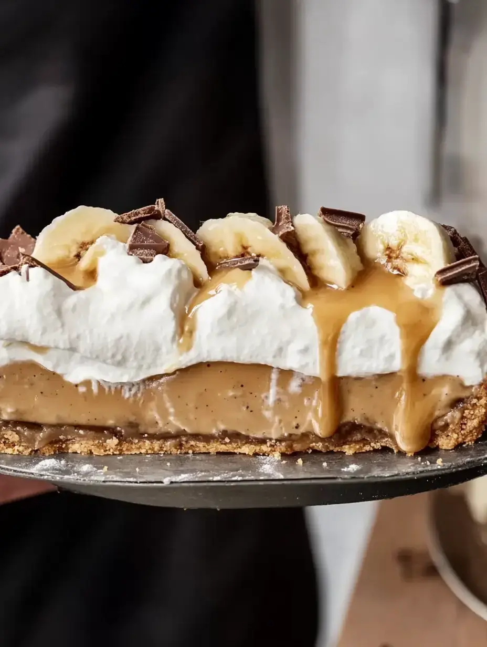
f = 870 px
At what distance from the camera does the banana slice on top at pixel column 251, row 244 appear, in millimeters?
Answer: About 275 mm
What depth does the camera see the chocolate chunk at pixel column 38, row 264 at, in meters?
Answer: About 0.265 m
